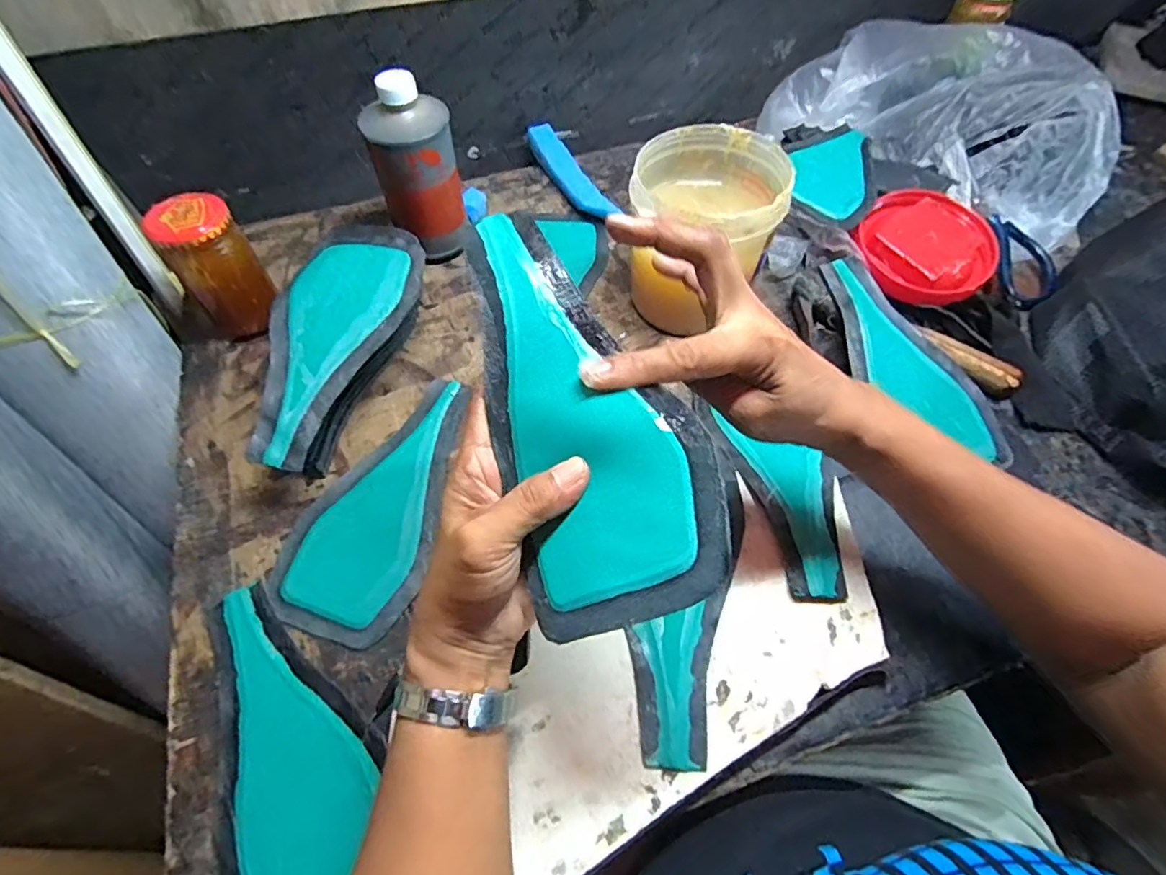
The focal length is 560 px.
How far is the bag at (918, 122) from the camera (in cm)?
60.7
